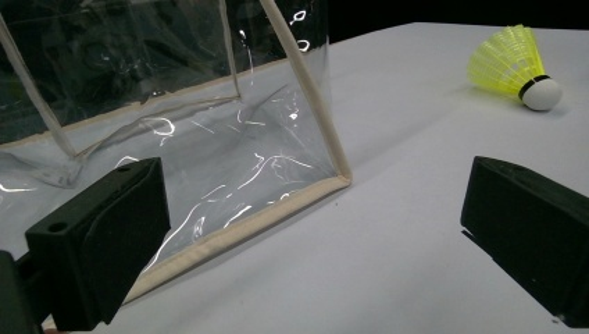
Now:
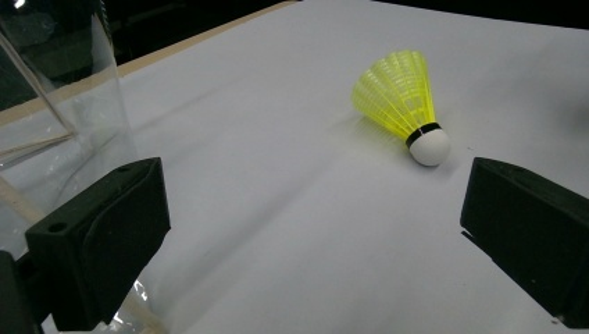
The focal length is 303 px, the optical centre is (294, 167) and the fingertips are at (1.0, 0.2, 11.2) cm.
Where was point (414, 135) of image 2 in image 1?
[527, 85]
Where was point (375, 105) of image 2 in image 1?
[491, 67]
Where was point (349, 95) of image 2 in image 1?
[466, 64]
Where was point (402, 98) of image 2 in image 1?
[516, 58]
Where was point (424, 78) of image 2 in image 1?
[534, 45]
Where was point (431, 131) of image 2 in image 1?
[543, 80]
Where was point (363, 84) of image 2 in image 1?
[480, 53]
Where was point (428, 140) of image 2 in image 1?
[541, 86]
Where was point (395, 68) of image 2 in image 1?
[510, 38]
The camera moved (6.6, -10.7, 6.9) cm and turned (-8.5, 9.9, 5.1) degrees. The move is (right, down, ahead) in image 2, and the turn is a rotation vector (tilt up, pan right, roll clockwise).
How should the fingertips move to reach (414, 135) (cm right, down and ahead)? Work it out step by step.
In image 1: (527, 85)
Lens distortion: small
With the camera's turn undone = (527, 85) rotated by (8.5, -9.9, -5.1) degrees = (453, 29)
Disparity in y = 29 − 135 = -106 px
Pixels from centre = 29 − 167 = -138 px
Depth = (focal length × move down − pixels from centre × move ahead) / disparity = (303 × (-10.7) − (-138) × 6.9) / (-106) = (-3242.1 − (-952.2)) / (-106) = -2289.9 / (-106) = 21.6 cm
Right of the camera = (x − centre x) × depth / focal length = (414 − 294) × 21.6 / 303 = 8.6 cm
Down from the camera = (y − centre y) × depth / focal length = (135 − 167) × 21.6 / 303 = -2.3 cm
Offset = (right, down, depth) − fingertips = (8.6, -2.3, 21.6) − (1.0, 0.2, 11.2) = (7.6, -2.5, 10.4) cm
Between the fingers? no
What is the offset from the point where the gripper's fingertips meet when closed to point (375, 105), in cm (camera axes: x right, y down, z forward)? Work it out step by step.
In image 1: (491, 67)
Lens distortion: small
With the camera's turn undone = (491, 67) rotated by (8.5, -9.9, -5.1) degrees = (422, 11)
Disparity in y = 11 − 105 = -94 px
Pixels from centre = 11 − 167 = -156 px
Depth = (focal length × move down − pixels from centre × move ahead) / disparity = (303 × (-10.7) − (-156) × 6.9) / (-94) = (-3242.1 − (-1076.4)) / (-94) = -2165.7 / (-94) = 23.0 cm
Right of the camera = (x − centre x) × depth / focal length = (375 − 294) × 23.0 / 303 = 6.1 cm
Down from the camera = (y − centre y) × depth / focal length = (105 − 167) × 23.0 / 303 = -4.7 cm
Offset = (right, down, depth) − fingertips = (6.1, -4.7, 23.0) − (1.0, 0.2, 11.2) = (5.1, -4.9, 11.8) cm
Between the fingers? no
